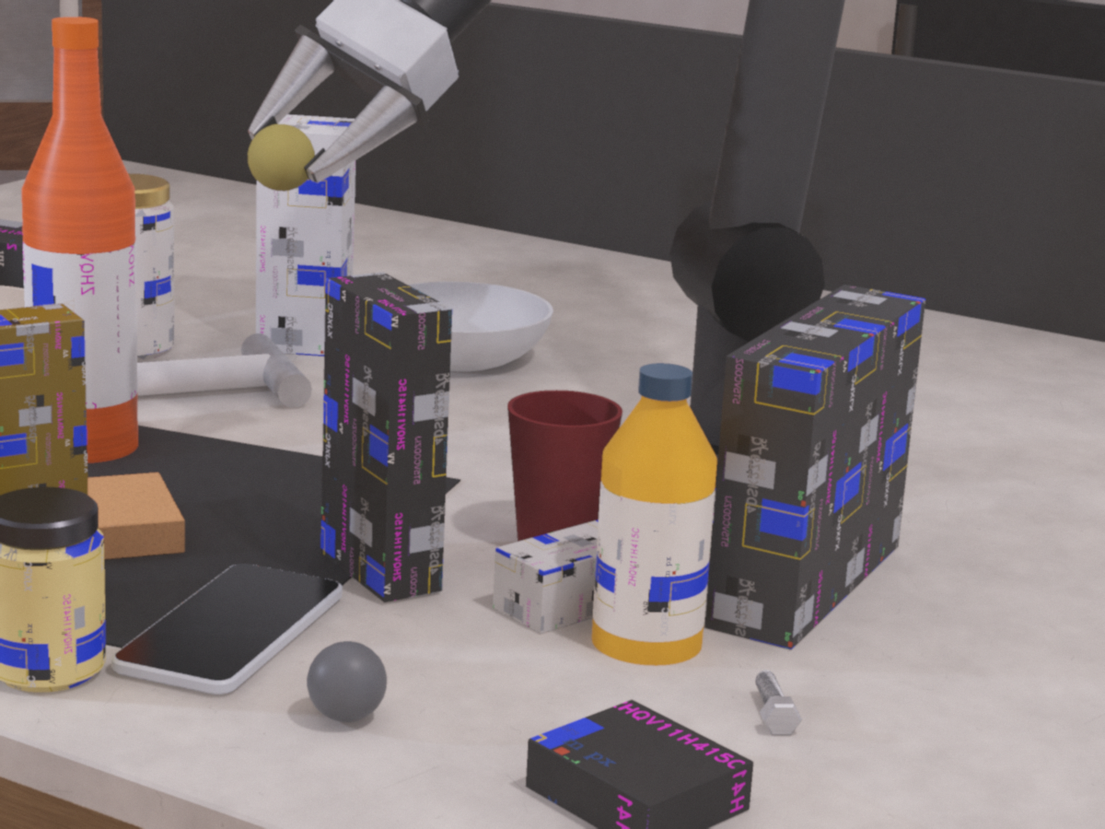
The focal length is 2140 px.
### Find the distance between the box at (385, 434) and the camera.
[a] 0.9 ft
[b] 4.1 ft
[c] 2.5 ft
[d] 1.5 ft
[b] 4.1 ft

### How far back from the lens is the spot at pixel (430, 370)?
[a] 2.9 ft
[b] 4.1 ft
[b] 4.1 ft

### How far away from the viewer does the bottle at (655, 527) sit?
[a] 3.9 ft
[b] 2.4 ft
[a] 3.9 ft

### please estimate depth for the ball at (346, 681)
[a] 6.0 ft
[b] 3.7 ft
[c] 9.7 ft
[b] 3.7 ft

